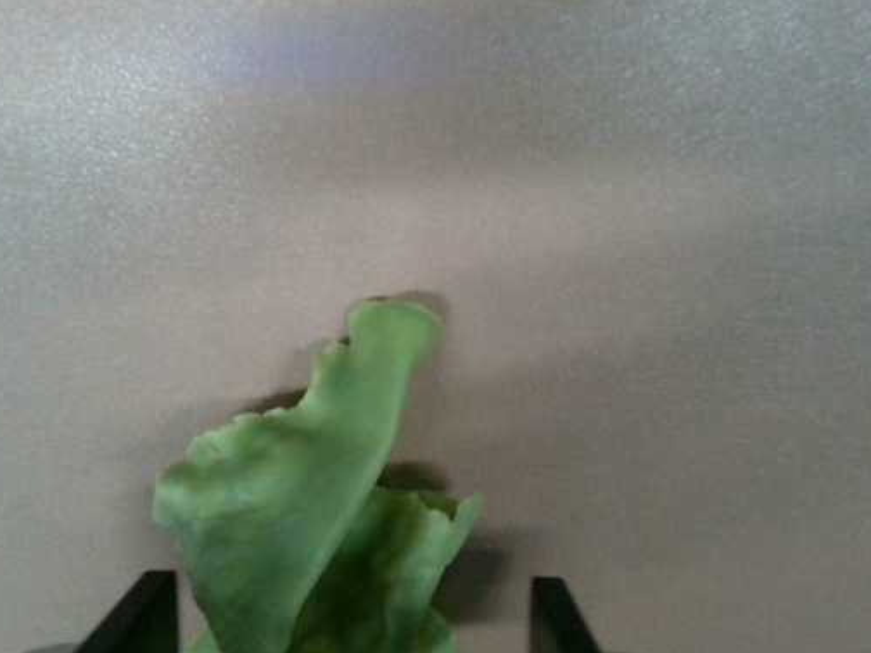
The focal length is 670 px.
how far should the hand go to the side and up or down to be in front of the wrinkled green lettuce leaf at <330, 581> Left: 0.2 cm; up: 2.2 cm.
